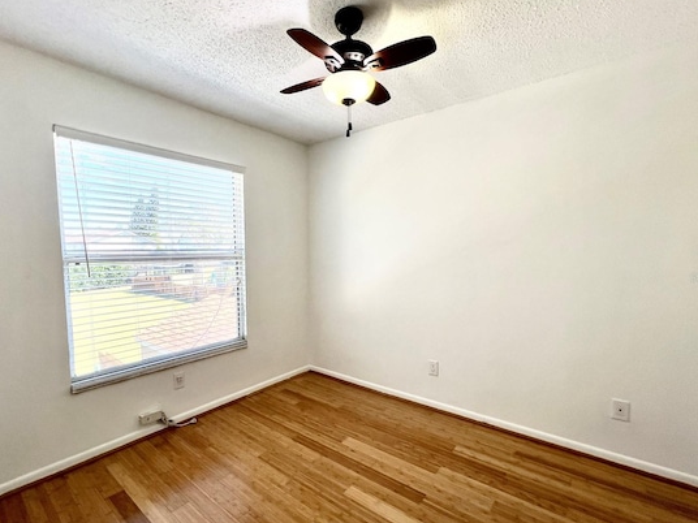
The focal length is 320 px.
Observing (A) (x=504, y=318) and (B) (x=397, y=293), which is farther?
(B) (x=397, y=293)

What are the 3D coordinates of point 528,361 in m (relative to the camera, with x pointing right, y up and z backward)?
(1.25, -0.71, -2.35)

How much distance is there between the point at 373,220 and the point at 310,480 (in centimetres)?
213

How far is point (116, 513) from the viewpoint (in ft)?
4.83

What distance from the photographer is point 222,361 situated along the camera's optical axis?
2.67 metres

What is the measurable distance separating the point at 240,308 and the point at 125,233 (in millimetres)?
1148

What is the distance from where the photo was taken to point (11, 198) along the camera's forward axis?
1617 mm

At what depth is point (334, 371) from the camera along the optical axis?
3.36m

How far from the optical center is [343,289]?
3272 mm

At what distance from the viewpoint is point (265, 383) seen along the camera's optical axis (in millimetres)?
3048

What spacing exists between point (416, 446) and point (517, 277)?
4.54 feet

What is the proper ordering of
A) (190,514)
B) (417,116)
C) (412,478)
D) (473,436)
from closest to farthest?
(190,514) < (412,478) < (473,436) < (417,116)

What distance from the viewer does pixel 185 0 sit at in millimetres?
1444

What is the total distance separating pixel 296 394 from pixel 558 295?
7.36ft

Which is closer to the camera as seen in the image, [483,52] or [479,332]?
[483,52]

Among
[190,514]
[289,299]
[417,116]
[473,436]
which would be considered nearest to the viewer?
[190,514]

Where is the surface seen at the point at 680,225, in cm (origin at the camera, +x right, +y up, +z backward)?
(181, 19, -195)

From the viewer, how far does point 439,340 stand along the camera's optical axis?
2.71 metres

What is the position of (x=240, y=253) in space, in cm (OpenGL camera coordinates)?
(-101, 7, -285)

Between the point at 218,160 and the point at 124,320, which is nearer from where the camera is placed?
the point at 124,320

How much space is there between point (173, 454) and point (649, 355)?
299 cm

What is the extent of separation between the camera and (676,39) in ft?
6.33

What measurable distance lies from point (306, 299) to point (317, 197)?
113 cm
